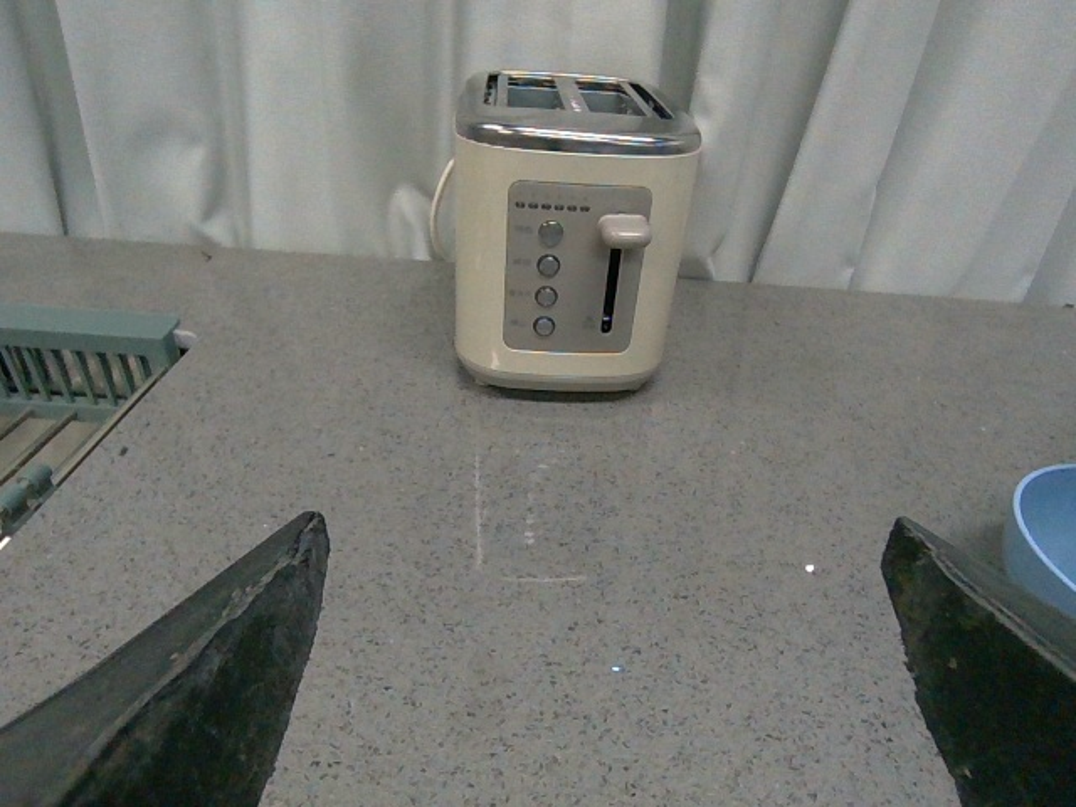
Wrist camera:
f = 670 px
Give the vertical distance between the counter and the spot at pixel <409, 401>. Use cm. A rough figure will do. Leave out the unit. 0
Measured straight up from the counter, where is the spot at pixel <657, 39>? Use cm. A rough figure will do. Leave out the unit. 22
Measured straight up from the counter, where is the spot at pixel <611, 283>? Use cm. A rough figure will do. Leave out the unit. 10
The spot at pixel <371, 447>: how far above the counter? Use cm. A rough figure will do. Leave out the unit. 0
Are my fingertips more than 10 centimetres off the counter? Yep.
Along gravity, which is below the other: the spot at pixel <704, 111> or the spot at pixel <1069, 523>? spot at pixel <1069, 523>
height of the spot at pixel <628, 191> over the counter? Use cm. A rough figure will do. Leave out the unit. 16
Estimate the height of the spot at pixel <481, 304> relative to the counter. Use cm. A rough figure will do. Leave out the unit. 8
